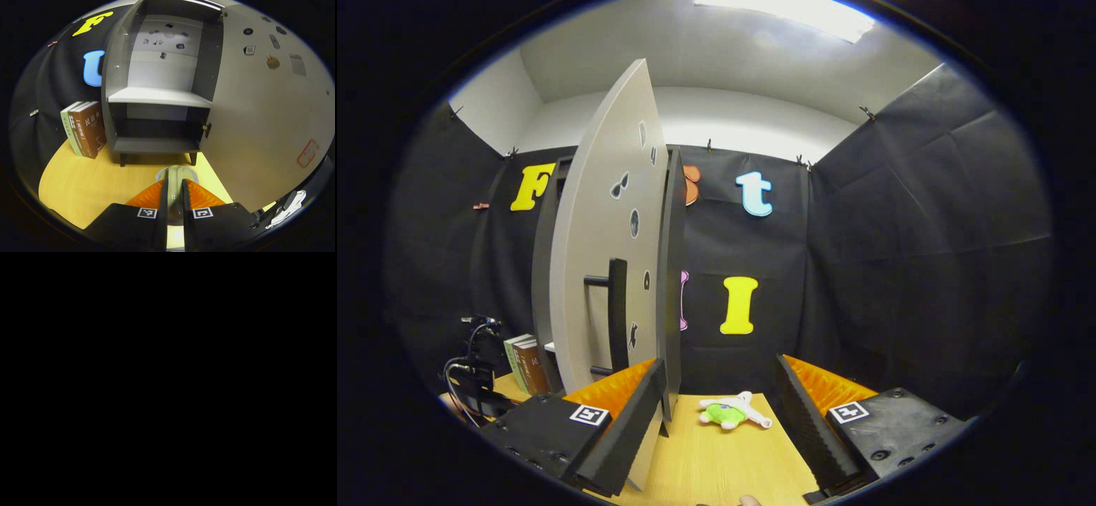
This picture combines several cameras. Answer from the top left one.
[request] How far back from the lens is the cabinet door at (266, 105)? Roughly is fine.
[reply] approx. 15 cm
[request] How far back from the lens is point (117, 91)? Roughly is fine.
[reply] approx. 38 cm
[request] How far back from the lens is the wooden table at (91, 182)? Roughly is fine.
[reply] approx. 32 cm
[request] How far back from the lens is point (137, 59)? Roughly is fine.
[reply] approx. 47 cm
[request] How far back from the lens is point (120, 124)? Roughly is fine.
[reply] approx. 46 cm
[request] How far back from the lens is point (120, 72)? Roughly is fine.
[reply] approx. 37 cm
